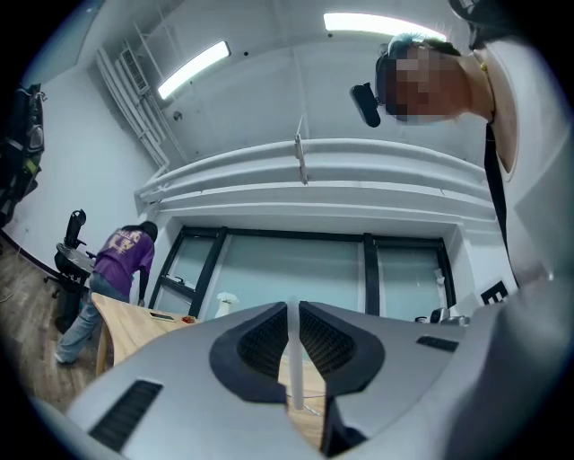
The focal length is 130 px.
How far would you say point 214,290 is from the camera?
1272mm

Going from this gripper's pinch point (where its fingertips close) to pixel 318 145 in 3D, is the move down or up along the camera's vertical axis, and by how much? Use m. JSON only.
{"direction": "up", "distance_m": 0.628}

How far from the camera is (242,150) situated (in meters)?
0.952

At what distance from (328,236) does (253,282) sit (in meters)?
0.865

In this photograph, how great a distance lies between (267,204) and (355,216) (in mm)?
814

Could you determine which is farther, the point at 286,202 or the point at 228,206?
the point at 228,206

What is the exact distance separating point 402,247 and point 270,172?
4.581 ft

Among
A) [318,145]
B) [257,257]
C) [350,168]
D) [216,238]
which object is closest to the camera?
[318,145]

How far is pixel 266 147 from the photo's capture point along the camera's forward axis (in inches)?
35.03

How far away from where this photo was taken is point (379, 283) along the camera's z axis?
3.310 feet

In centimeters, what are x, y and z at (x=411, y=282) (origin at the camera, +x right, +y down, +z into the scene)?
(110.8, 46.2, 93.8)

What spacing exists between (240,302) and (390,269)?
4.708ft

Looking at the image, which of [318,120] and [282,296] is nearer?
[282,296]

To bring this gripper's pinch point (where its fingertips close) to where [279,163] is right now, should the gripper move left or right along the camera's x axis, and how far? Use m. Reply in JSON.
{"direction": "left", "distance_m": 0.089}

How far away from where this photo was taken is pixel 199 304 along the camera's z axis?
1170 mm

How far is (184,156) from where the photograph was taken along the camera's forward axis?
7.107 feet

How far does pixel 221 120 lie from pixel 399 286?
123.30 inches

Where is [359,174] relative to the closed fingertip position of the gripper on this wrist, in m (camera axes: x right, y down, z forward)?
(0.519, -0.483, 0.800)

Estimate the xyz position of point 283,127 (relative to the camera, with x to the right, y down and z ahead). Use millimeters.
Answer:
(-78, -1519, 1676)

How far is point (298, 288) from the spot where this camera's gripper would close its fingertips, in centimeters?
112.9

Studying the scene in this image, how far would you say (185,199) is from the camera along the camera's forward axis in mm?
1582

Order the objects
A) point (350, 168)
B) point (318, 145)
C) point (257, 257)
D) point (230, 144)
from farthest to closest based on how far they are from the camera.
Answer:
point (230, 144), point (257, 257), point (350, 168), point (318, 145)

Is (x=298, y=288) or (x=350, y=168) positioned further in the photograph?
(x=298, y=288)

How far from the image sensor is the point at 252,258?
1.391 metres

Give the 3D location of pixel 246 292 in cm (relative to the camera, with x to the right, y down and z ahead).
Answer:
(-41.6, 58.7, 121.0)

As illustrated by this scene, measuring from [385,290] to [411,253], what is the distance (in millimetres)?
479

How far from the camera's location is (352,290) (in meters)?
1.039
